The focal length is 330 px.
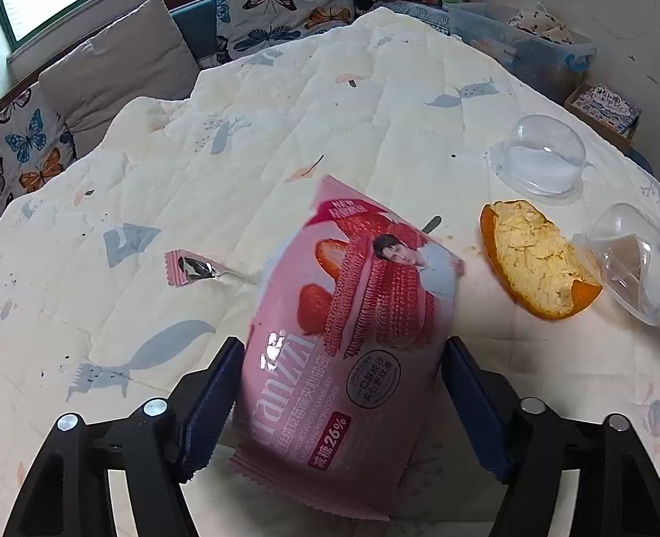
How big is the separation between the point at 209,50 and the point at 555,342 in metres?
1.449

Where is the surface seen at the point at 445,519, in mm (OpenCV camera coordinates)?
(42, 94, 90)

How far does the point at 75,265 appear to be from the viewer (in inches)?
7.35

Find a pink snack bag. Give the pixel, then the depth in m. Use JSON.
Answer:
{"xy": [352, 348], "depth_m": 0.098}

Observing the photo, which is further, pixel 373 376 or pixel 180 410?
pixel 373 376

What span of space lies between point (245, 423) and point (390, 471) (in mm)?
51

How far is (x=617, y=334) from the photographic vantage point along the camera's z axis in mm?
116

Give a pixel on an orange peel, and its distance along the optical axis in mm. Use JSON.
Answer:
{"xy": [537, 262], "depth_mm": 127}

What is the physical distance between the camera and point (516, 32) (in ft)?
1.905

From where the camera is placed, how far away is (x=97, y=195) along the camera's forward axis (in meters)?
0.229

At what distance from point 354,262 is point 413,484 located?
86 millimetres

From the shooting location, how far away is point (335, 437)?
9.1 cm

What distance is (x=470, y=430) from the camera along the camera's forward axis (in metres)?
0.081

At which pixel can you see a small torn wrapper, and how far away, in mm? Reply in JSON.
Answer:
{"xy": [189, 267], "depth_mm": 171}

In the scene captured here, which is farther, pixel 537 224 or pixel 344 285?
pixel 537 224

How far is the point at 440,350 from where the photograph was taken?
10.7 cm

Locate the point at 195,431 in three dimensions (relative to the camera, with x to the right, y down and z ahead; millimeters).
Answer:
(-34, 41, 70)

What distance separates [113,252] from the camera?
0.187 metres

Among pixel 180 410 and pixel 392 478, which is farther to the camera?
pixel 392 478

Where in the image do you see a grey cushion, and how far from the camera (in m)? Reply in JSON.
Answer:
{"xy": [116, 64], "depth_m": 0.856}

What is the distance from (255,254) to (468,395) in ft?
0.410
